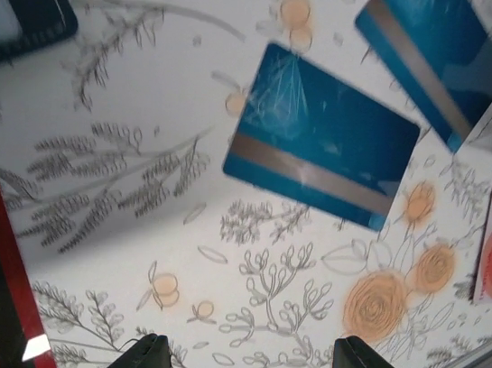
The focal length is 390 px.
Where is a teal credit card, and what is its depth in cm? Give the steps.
Location: (322, 144)
Endpoints: (298, 201), (345, 84)
Size in the image = √((345 - 298)² + (201 - 84)²) = 126 px
Actual size ≈ 5.3 cm
Depth = focal length · actual size / size in the image = 390 · 5.3 / 126 = 16.4 cm
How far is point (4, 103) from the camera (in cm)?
11.9
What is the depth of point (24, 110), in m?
0.121
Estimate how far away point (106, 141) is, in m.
0.132
